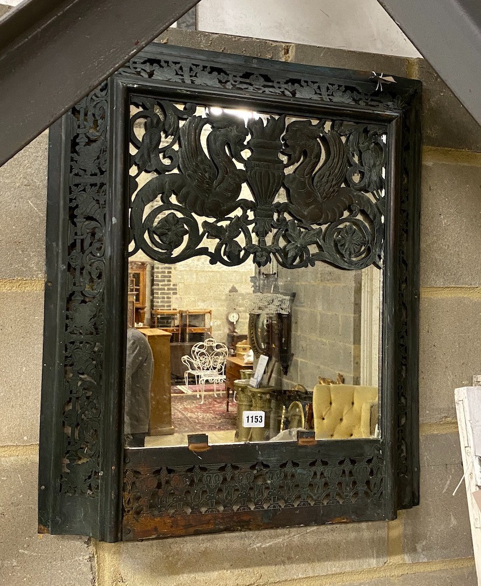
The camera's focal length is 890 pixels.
Give me a length estimate for the pierced scrollwork panel at 86,298. Answer in m. Somewhere around 0.56 m.
What's the range from the camera to the pierced scrollwork panel at 86,298, in m? The pierced scrollwork panel at 86,298 sits about 1.26 m away.
Is the mirror glass at 246,297 more than 0.6 m in width? Reply YES or NO. NO
